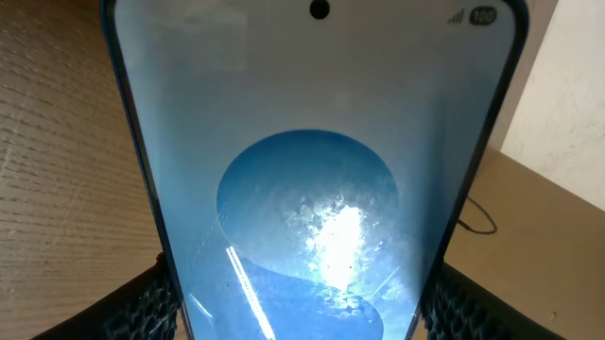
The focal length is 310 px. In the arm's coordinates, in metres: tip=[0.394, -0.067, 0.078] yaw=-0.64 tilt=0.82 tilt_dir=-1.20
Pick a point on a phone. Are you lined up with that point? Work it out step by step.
Phone: pixel (312, 189)
Spot straight below the gripper: (301, 278)
Error right in the picture ≈ 0.008 m
Error up in the picture ≈ 0.033 m
Picture right, in the arm's axes = (cos(yaw), sin(yaw)) = (cos(-0.64), sin(-0.64)) = (0.802, -0.597)
Picture up, in the arm's axes = (-sin(yaw), cos(yaw)) = (0.597, 0.802)
Move = error right × picture right + error up × picture up = 0.008 × (0.802, -0.597) + 0.033 × (0.597, 0.802) = (0.026, 0.022) m
Target = tip + move = (0.394, -0.067) + (0.026, 0.022) = (0.420, -0.045) m
Distance to move = √(0.026² + 0.022²) = 0.034 m
Lined up (within 0.02 m)? 0.034 ≥ 0.02, so no
